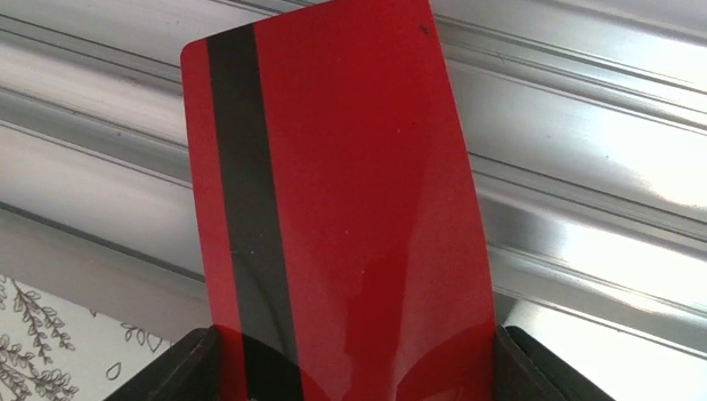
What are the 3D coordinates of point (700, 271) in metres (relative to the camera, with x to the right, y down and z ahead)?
(0.067, 0.014, 0.094)

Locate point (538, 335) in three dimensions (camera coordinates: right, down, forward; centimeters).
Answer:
(3.8, 2.8, 10.2)

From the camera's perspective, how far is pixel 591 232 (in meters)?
0.096

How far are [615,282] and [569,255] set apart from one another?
0.011 meters

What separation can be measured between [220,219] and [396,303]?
36mm

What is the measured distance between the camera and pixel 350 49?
0.311ft

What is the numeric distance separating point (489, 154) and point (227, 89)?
0.065 metres

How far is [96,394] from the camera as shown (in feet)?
0.354

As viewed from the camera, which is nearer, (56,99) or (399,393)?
(399,393)

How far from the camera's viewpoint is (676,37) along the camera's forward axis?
11.0 cm

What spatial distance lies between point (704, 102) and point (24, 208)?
0.165m

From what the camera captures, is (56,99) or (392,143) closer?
(392,143)

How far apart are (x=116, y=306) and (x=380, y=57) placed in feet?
0.247

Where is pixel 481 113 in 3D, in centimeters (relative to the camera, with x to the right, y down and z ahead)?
(3.2, -2.1, 12.0)

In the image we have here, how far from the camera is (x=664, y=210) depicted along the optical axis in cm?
11.6

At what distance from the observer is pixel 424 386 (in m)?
0.087

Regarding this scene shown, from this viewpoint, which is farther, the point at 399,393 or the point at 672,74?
the point at 672,74

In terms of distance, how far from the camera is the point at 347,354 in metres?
0.087

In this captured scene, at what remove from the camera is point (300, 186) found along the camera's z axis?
0.091 metres

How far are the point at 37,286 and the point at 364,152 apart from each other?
0.248ft

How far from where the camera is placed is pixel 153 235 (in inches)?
4.53
